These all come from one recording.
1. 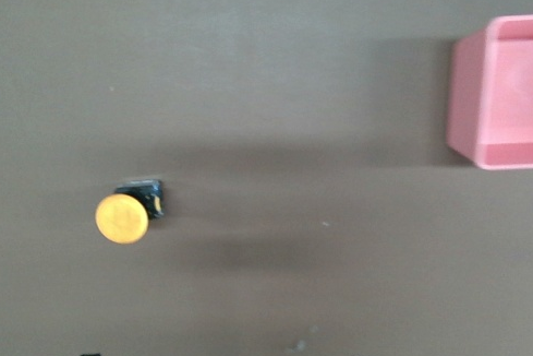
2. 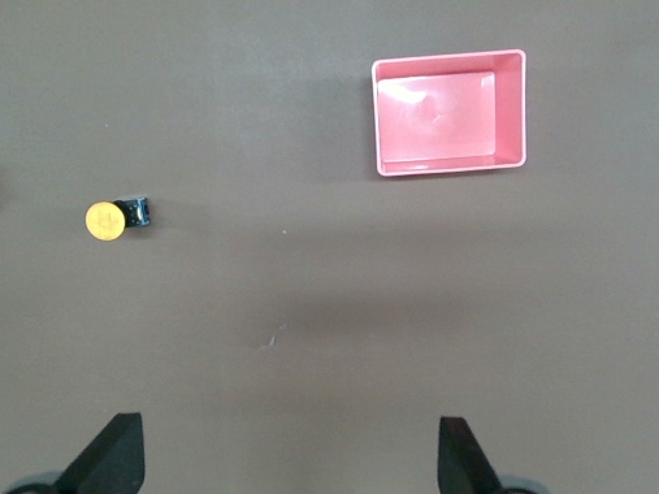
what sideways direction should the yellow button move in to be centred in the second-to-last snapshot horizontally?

right

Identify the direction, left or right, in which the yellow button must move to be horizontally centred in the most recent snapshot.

right

